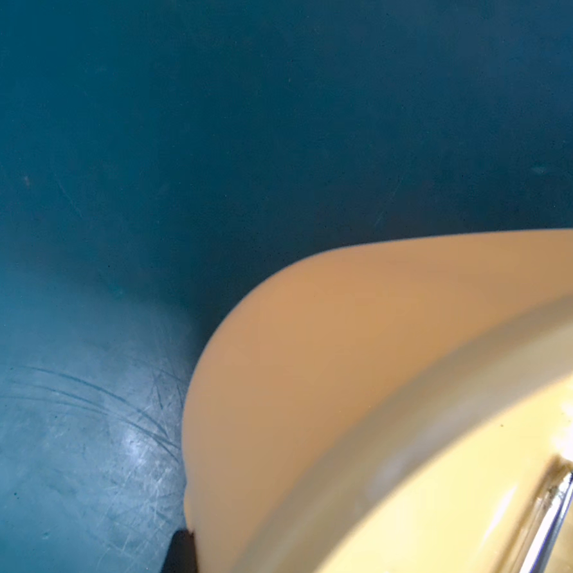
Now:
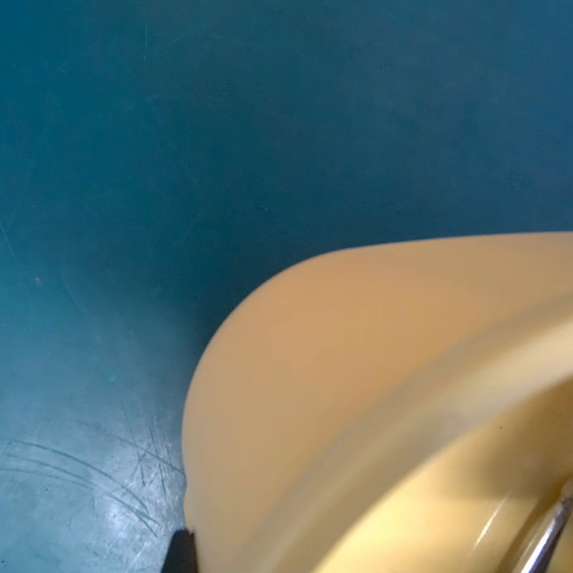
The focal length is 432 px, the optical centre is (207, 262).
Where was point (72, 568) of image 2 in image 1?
[91, 497]
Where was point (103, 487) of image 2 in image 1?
[117, 411]
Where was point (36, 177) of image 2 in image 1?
[14, 56]
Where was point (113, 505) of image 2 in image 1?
[129, 430]
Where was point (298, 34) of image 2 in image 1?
out of view
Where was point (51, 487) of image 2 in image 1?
[60, 413]
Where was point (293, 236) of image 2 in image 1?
[321, 115]
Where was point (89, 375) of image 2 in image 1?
[94, 289]
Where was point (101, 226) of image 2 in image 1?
[95, 112]
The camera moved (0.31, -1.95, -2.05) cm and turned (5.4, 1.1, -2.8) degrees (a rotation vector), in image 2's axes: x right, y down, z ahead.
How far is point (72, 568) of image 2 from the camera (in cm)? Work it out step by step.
In image 1: (91, 497)
Lens distortion: small, but non-square pixels can throw off triangulation
Depth by eye ≈ 17.0 cm
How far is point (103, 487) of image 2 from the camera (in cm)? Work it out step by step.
In image 1: (117, 411)
Lens distortion: small, but non-square pixels can throw off triangulation
Depth by eye ≈ 16.7 cm
